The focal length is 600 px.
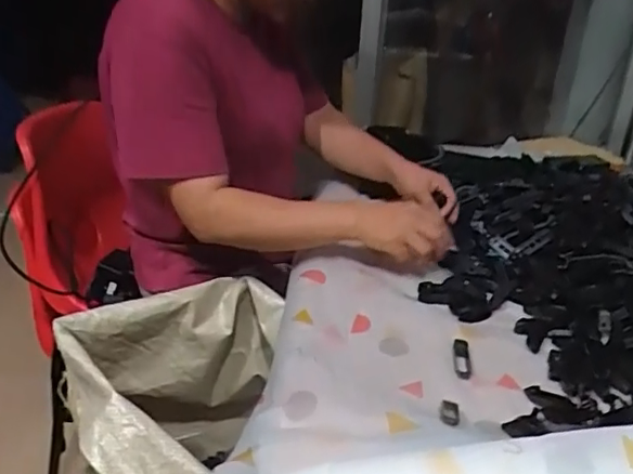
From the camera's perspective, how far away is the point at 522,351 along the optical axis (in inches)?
25.78

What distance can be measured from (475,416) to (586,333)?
7.17 inches

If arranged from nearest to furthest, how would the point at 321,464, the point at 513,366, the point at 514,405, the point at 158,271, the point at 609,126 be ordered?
the point at 321,464
the point at 514,405
the point at 513,366
the point at 158,271
the point at 609,126

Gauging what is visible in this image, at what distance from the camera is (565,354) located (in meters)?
0.64

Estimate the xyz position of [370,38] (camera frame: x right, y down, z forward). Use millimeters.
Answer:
(149, -551, 1668)

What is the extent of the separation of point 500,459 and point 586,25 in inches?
67.10

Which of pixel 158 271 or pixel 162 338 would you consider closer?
pixel 162 338

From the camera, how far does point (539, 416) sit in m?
0.55

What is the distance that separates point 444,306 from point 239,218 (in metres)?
0.28

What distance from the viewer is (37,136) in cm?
103.8

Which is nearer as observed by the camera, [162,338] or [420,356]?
[420,356]

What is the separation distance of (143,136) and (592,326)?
2.223ft

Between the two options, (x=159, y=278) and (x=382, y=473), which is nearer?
(x=382, y=473)

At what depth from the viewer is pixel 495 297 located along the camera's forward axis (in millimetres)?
737

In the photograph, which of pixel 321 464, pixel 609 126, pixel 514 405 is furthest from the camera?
pixel 609 126

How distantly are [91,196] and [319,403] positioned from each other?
67.9 cm

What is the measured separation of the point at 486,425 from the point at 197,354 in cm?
44.2

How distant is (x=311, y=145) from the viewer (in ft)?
3.49

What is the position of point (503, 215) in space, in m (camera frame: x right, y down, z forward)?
(0.260, -0.029, 0.828)

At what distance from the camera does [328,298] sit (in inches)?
28.58

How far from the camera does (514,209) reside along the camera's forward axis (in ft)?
2.73

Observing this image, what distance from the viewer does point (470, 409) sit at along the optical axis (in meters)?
0.56

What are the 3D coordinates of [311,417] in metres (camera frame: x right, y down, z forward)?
(-0.004, 0.161, 0.540)
